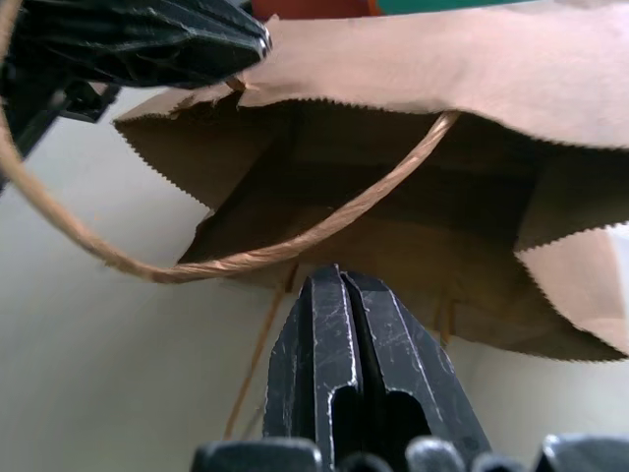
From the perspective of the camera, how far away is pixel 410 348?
64 mm

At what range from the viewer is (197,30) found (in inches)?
4.21

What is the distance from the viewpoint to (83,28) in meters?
0.11

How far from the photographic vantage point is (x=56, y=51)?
110mm

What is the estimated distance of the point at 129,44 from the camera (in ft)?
0.35

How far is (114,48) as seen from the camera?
0.11m

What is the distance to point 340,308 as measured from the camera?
0.07m

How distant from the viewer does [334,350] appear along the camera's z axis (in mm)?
62

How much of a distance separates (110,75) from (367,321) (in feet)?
0.36

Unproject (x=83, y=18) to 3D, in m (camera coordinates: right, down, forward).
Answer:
(-0.063, -0.061, 0.107)

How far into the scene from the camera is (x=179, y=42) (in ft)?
0.35

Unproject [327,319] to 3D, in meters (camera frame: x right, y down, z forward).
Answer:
(0.003, 0.014, 0.068)

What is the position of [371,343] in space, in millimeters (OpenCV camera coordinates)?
(10, 18, 65)
